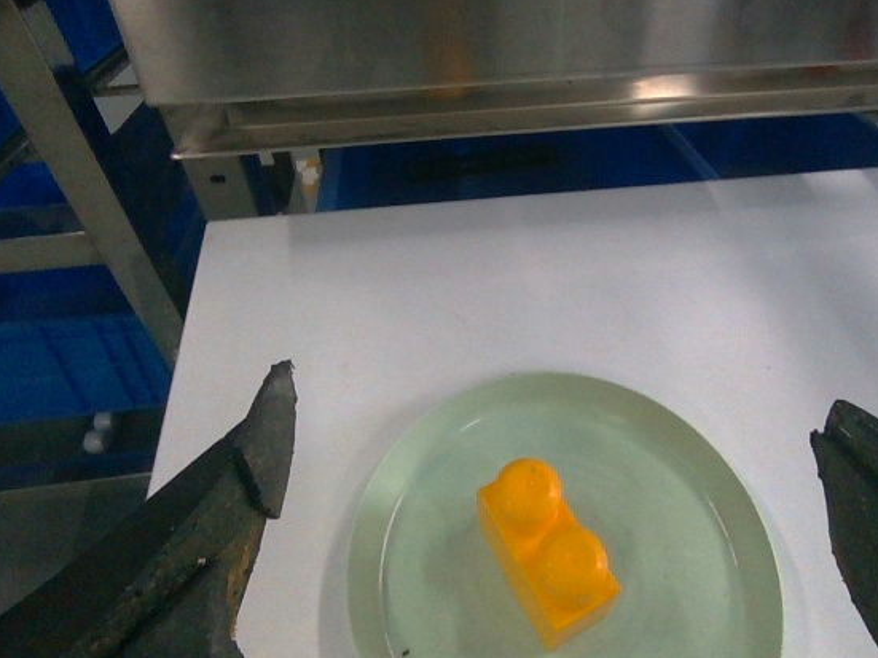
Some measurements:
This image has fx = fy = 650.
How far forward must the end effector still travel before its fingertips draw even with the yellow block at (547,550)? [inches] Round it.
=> roughly 3 in
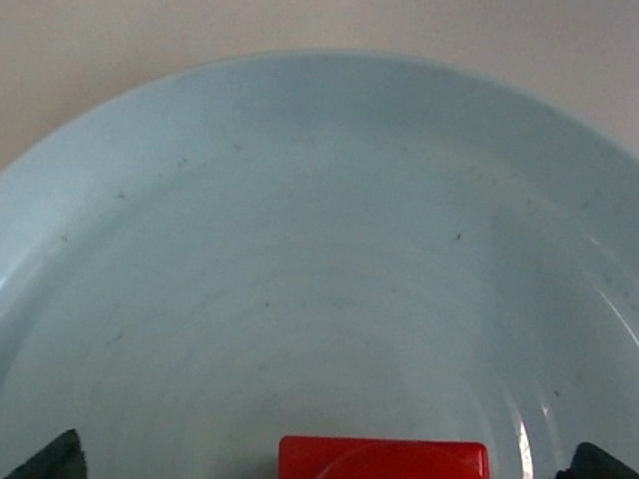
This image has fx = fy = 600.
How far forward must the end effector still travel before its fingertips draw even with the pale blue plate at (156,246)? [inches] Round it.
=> roughly 2 in
